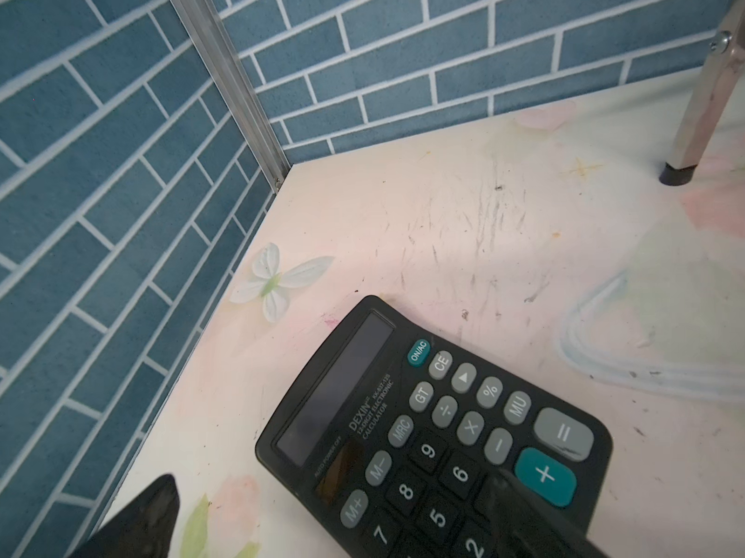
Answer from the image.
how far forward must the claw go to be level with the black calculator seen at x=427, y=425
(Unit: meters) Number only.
0.063

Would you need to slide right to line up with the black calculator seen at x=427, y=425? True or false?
True.

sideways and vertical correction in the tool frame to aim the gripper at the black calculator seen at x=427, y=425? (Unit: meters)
right 0.054 and down 0.043

